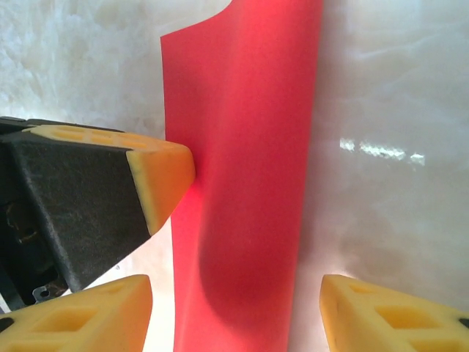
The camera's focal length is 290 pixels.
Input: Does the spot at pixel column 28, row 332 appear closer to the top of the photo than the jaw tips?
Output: no
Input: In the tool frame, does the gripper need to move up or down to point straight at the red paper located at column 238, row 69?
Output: up
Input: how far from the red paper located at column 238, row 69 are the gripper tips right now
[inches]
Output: 2.9
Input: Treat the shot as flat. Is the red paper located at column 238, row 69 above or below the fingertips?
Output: above
